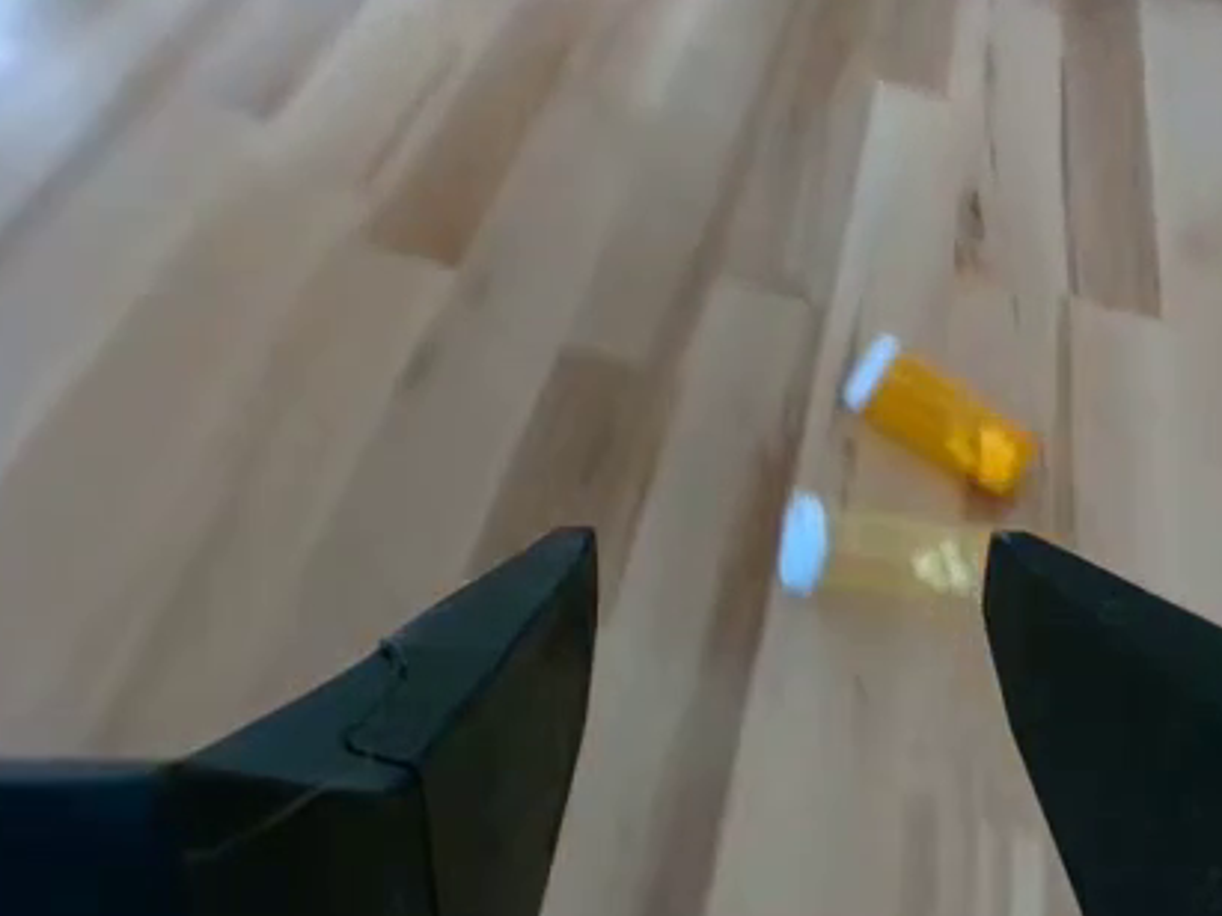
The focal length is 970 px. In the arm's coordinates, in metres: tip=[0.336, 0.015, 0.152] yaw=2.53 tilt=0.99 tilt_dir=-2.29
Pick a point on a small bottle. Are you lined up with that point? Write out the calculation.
Small bottle: pixel (926, 411)
Going straight down, the gripper lands at: (659, 871)
Error right in the image ≈ 0.082 m
Error up in the image ≈ 0.139 m
Image right, in the arm's axes = (cos(yaw), sin(yaw)) = (cos(2.53), sin(2.53)) = (-0.819, 0.574)
Image up, in the arm's axes = (-sin(yaw), cos(yaw)) = (-0.574, -0.819)
Move = error right * image right + error up * image up = 0.082 * (-0.819, 0.574) + 0.139 * (-0.574, -0.819) = (-0.147, -0.067) m
New position = tip + move = (0.336, 0.015) + (-0.147, -0.067) = (0.189, -0.052) m
Distance to move = sqrt((-0.147)^2 + (-0.067)^2) = 0.162 m
Lined up (within 0.02 m)? 0.162 >= 0.02, so no
